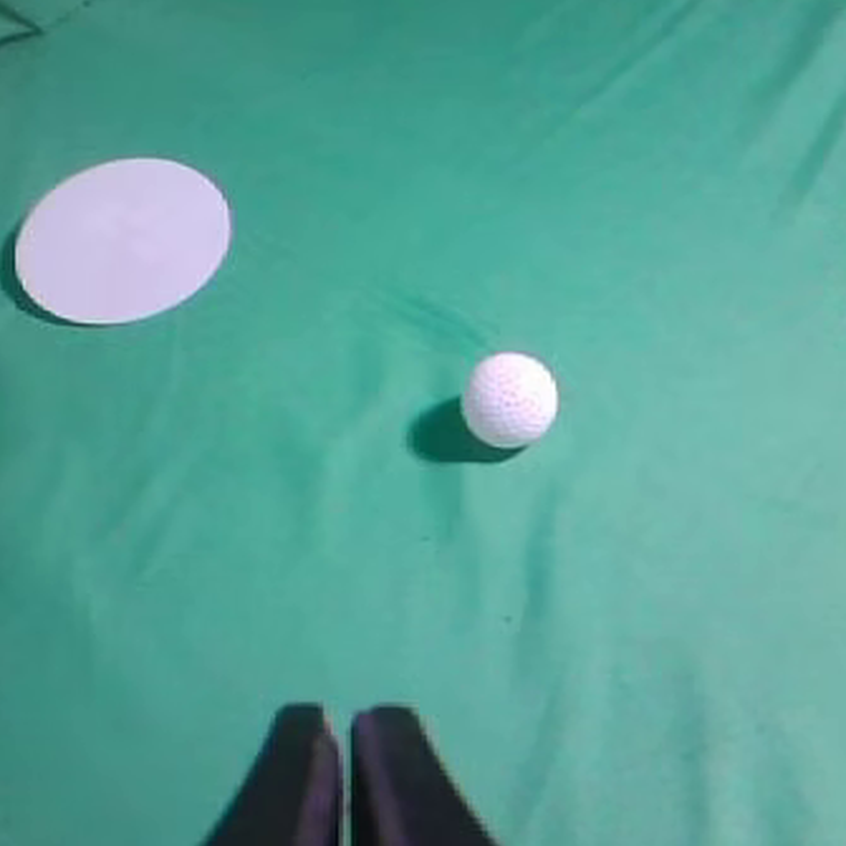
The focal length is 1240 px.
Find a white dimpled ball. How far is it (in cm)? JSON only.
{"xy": [508, 397], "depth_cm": 51.2}
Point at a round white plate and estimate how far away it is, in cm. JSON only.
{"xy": [122, 238], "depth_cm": 68.8}
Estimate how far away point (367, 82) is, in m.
0.751
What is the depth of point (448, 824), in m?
0.092
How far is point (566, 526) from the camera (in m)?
0.503
